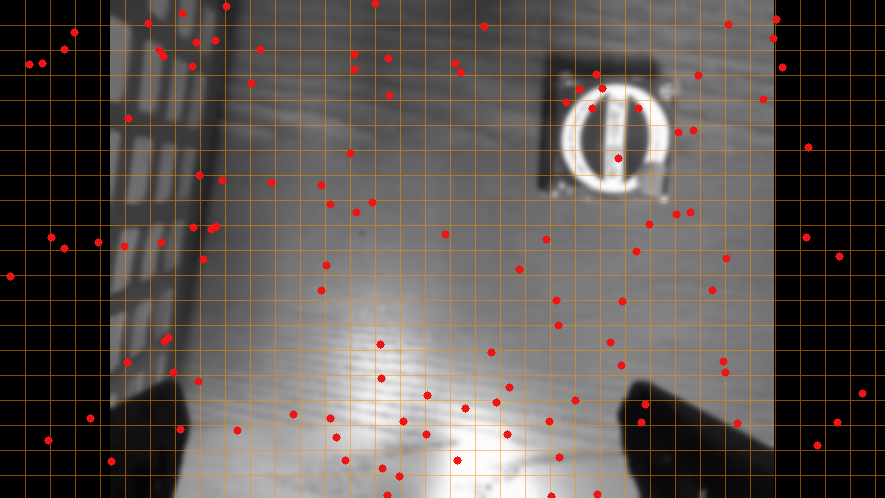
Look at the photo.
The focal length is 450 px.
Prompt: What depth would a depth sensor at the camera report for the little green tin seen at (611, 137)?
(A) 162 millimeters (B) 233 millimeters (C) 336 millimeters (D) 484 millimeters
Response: B

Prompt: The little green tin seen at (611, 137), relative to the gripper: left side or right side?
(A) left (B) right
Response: B

